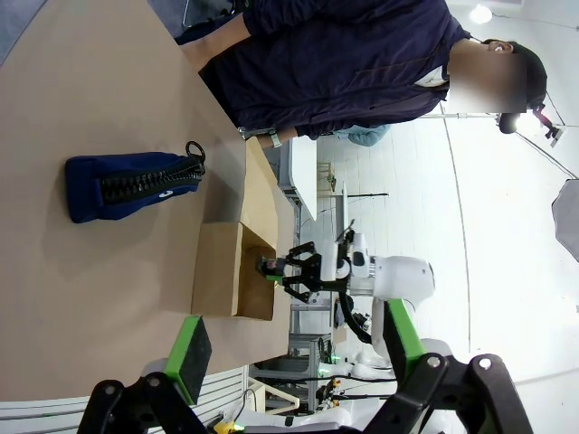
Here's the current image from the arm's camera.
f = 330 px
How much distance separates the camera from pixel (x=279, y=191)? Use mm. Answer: 1168
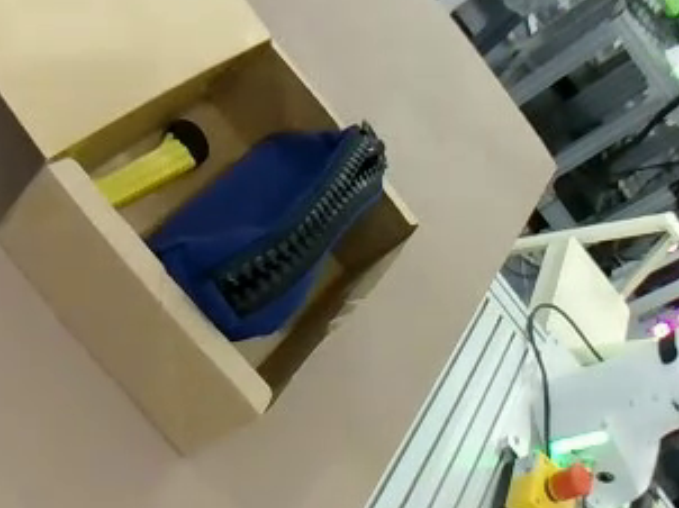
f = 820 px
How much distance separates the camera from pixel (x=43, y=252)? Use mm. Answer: 450
